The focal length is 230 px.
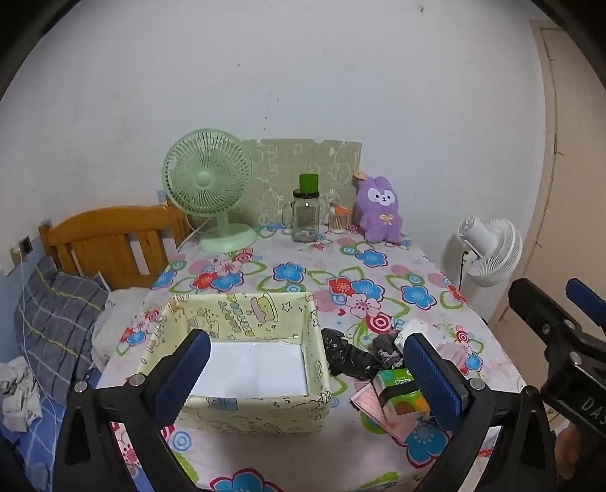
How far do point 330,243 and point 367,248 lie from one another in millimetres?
106

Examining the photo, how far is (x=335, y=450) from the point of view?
0.203 meters

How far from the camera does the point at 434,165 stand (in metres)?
0.700

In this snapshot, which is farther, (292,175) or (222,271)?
(292,175)

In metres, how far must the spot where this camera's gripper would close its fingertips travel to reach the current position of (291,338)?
0.211

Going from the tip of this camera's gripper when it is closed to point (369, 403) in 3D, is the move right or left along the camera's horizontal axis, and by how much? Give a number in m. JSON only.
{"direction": "right", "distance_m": 0.081}

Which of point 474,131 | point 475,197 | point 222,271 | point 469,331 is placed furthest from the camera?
point 475,197

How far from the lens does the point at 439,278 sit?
511 millimetres

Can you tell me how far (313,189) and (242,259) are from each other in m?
0.260

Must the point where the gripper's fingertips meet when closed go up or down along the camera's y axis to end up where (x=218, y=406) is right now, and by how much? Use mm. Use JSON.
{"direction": "down", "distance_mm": 92}

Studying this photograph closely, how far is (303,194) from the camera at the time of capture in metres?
0.592

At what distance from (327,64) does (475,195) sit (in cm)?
76.7

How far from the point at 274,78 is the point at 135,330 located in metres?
0.735

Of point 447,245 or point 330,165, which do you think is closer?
point 330,165

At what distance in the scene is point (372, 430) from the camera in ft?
0.728

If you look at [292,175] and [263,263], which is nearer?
[263,263]

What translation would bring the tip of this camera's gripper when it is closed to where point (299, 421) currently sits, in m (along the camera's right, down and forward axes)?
(-0.006, 0.122, 0.064)

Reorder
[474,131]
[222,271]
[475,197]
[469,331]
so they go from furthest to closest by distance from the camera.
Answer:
[475,197]
[474,131]
[222,271]
[469,331]

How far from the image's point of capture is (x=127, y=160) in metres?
0.573

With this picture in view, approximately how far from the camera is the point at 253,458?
0.621ft

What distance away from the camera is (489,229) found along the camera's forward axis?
71.2cm

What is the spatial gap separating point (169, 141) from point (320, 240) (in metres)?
0.586

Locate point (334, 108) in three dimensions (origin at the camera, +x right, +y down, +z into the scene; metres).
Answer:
(0.088, -0.477, 0.591)

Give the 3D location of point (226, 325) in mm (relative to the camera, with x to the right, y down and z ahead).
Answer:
(-111, 86, 307)

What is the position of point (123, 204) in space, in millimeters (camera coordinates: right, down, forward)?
(-673, -220, 647)

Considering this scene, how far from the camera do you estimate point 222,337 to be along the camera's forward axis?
318mm

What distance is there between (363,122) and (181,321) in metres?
0.716
